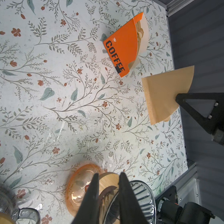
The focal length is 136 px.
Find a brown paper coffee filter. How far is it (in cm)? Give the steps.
Position in the image: (162, 95)
Edges: (167, 72), (175, 110)
Size in the image = sqrt((175 - 167)^2 + (110 - 72)^2) = 39 px
True size: about 7.5 cm
Depth = focal length * true size / size in the image = 136 * 7.5 / 39 = 26.2 cm
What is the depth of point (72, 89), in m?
0.327
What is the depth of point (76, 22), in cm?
34.9
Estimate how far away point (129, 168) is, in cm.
40.8
